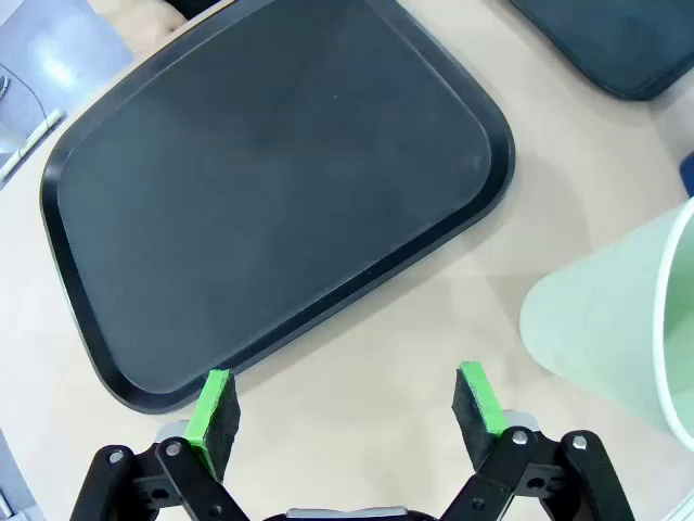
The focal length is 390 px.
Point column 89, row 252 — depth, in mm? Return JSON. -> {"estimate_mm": 273}
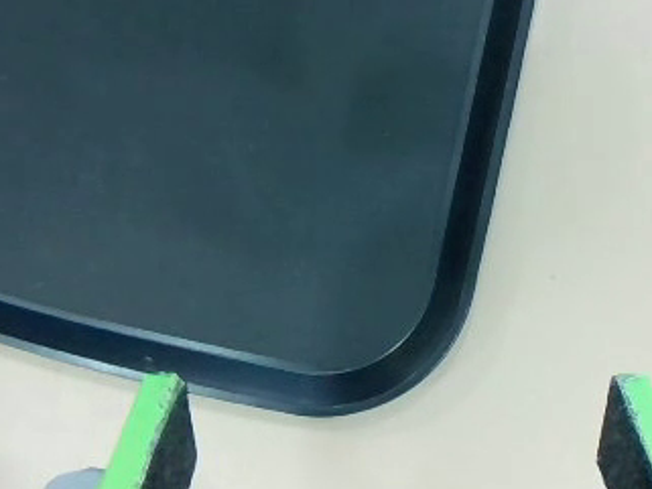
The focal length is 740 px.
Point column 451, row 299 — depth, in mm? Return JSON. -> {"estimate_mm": 286}
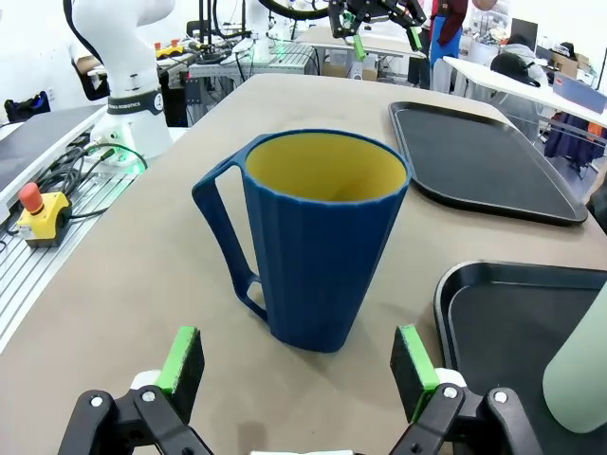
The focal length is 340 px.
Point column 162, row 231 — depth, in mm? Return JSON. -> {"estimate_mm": 296}
